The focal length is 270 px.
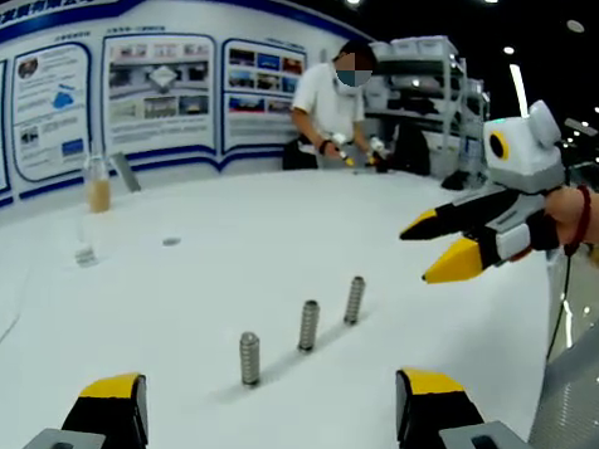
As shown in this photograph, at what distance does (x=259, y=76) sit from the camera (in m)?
2.231

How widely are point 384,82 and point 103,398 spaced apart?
11.575ft

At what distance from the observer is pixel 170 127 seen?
73.84 inches

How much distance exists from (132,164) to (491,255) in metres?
2.205

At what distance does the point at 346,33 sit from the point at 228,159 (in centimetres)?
227.8

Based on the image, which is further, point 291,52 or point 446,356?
point 291,52

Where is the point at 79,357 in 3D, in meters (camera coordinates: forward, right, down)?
(0.181, -0.226, 0.135)

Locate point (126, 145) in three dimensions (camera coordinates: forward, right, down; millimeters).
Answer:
(1679, -1299, -650)

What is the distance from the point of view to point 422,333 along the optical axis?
27.1 cm

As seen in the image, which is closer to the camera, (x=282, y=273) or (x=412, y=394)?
(x=412, y=394)

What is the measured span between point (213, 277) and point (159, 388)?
19.7 centimetres

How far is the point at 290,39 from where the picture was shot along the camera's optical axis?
228.6 cm

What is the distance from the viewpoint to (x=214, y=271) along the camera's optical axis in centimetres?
38.0

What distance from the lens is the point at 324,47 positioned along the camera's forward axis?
2580 millimetres

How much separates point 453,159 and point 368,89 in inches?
44.83

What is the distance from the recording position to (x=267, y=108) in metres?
2.399

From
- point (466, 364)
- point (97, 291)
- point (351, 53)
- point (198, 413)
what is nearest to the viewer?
point (198, 413)

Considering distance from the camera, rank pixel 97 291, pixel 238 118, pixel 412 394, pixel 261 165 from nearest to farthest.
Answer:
pixel 412 394, pixel 97 291, pixel 238 118, pixel 261 165

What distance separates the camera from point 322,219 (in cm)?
63.4

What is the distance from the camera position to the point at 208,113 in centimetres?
204.6

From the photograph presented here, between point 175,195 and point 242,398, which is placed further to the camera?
point 175,195

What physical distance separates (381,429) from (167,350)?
8.47 inches

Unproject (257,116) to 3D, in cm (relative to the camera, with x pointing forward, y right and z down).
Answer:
(235.7, -37.1, -102.8)
